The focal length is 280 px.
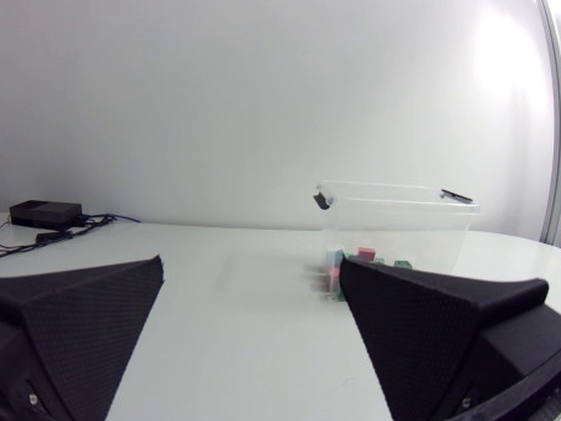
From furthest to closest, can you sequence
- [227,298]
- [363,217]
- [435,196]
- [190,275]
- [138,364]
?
[435,196]
[190,275]
[227,298]
[363,217]
[138,364]

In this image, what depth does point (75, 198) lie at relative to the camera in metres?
0.74

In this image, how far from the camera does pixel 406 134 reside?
2.610 ft

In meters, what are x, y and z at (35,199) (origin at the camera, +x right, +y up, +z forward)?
(-0.868, 0.024, 0.722)

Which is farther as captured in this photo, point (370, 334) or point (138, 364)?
point (138, 364)

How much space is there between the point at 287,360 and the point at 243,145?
588 mm

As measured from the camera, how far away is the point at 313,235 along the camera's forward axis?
78.3 centimetres

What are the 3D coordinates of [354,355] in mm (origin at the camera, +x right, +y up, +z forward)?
(99, -187, 321)

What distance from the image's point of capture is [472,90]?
779mm

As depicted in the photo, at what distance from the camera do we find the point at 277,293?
0.47 metres

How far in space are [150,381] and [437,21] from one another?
118.1 cm

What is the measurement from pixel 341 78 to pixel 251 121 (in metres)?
0.29

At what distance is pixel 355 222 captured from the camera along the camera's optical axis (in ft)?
1.33

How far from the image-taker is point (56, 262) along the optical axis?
1.462 ft

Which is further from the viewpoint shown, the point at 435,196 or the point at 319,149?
the point at 319,149

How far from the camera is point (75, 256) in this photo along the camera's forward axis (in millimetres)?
491

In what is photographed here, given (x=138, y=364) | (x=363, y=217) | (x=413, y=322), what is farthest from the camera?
(x=363, y=217)

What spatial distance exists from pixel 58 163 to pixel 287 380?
0.92 meters

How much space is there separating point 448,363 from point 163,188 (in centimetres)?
81.8

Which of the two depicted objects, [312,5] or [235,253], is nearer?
[235,253]

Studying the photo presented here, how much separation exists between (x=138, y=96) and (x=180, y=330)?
2.178ft

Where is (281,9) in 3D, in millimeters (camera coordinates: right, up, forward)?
(17, 576, 662)

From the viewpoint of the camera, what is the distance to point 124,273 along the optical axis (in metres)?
0.07
